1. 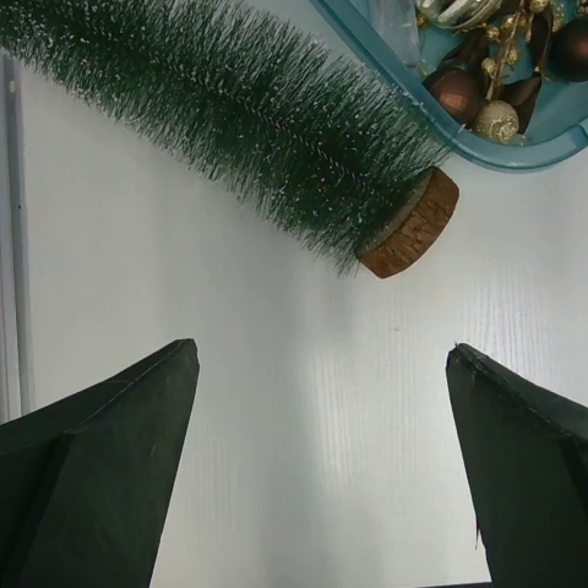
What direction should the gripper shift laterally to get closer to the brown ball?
right
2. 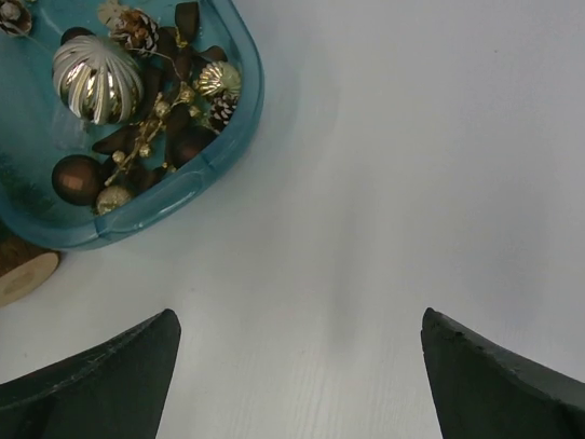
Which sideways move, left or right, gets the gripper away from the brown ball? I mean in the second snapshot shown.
right
